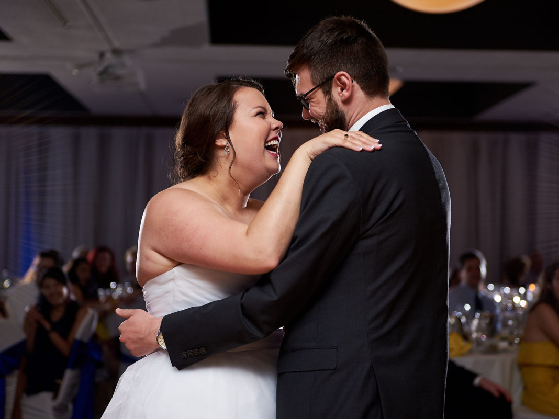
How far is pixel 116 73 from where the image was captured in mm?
6199

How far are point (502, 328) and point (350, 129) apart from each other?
372 centimetres

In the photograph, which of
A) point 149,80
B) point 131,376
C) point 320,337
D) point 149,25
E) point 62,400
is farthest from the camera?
point 149,80

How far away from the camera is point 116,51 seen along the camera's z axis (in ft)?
21.6

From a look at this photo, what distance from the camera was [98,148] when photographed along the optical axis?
10309 millimetres

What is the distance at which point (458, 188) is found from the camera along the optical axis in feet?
34.9

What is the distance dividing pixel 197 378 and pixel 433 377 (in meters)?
0.63

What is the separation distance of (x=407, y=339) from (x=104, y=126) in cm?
955

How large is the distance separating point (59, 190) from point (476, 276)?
283 inches

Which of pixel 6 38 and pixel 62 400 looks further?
pixel 6 38

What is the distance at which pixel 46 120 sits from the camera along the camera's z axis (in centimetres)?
1012

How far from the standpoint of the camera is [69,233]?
1020cm

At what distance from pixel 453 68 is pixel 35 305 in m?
5.27

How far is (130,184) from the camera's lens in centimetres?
1031

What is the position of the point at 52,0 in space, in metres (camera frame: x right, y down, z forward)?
(-1.91, -1.76, 5.15)

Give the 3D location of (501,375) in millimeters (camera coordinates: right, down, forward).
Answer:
(1573, 1178, 4299)

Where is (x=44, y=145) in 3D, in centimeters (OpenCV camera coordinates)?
(-401, -109, 1045)

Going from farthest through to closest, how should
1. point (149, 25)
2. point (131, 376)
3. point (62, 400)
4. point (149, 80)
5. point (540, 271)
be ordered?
point (540, 271) → point (149, 80) → point (149, 25) → point (62, 400) → point (131, 376)

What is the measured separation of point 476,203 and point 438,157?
1082mm

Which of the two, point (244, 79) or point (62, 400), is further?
point (62, 400)

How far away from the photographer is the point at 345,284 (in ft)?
4.74

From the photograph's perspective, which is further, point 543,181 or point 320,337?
point 543,181

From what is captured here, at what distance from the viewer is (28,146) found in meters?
10.5
